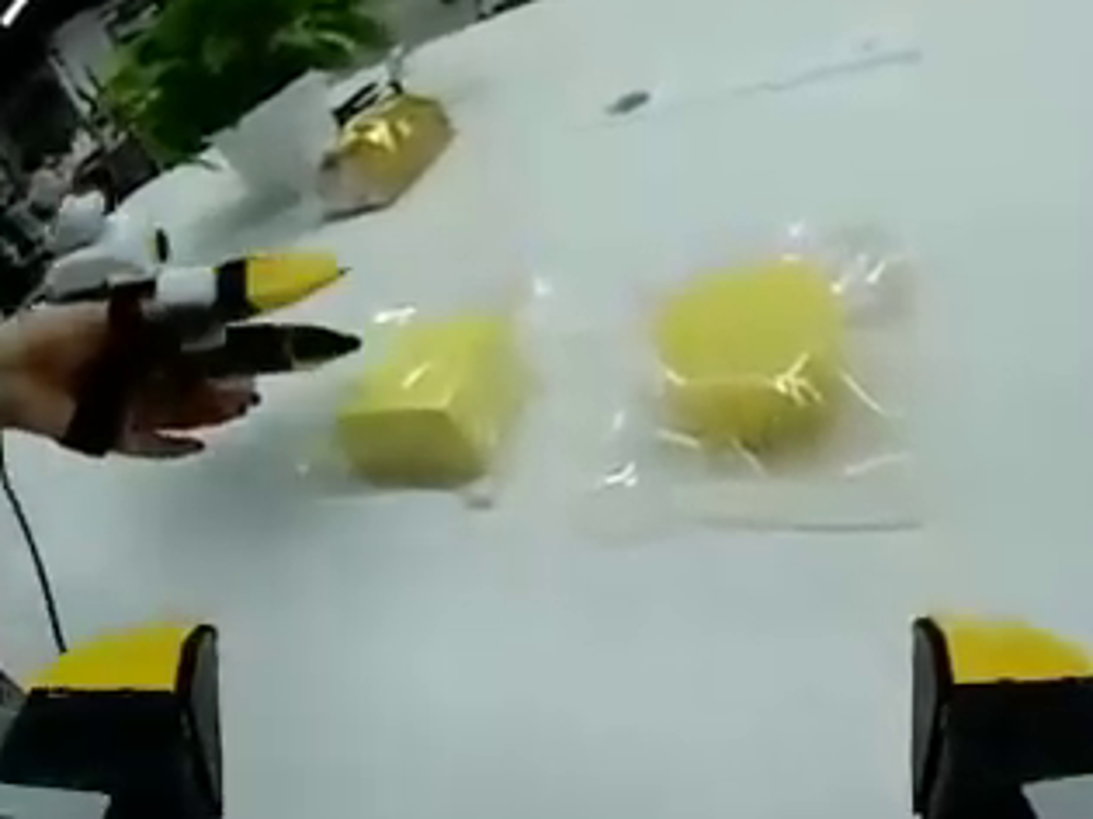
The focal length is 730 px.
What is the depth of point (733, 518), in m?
0.263
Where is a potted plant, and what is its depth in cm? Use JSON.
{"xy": [248, 36], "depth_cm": 72.9}
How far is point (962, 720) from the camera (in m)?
0.073
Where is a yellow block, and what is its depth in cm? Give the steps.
Pixel: (754, 331)
Edges: (738, 267), (772, 448)
Span in pixels = √((772 − 738)² + (448 − 267)²) = 184 px
Real span ≈ 7.7 cm
Depth = focal length × real span / span in pixels = 730 × 7.7 / 184 = 30.5 cm
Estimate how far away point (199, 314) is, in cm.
35.4
